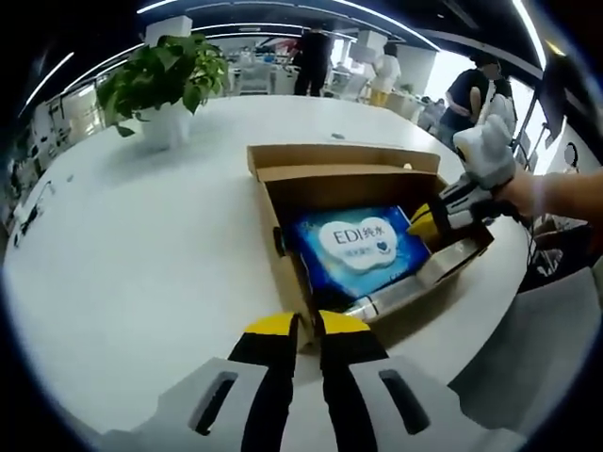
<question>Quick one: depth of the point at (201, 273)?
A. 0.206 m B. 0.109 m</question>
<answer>A. 0.206 m</answer>
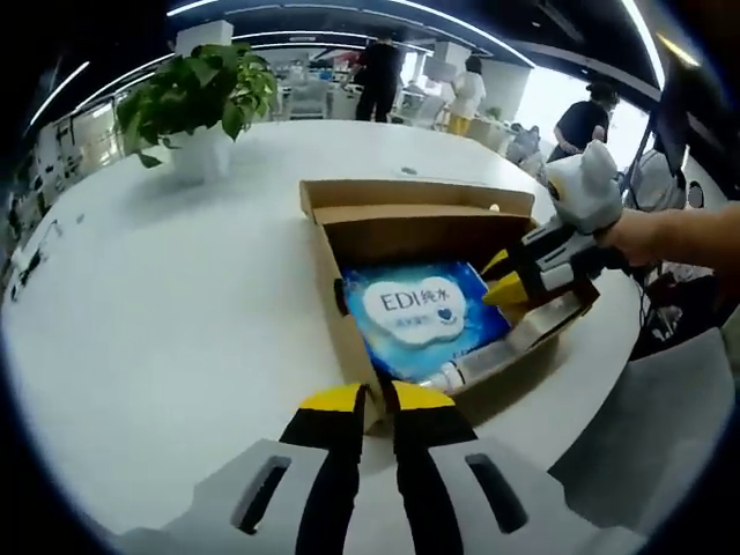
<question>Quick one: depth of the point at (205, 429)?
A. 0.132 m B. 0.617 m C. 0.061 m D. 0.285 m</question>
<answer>A. 0.132 m</answer>
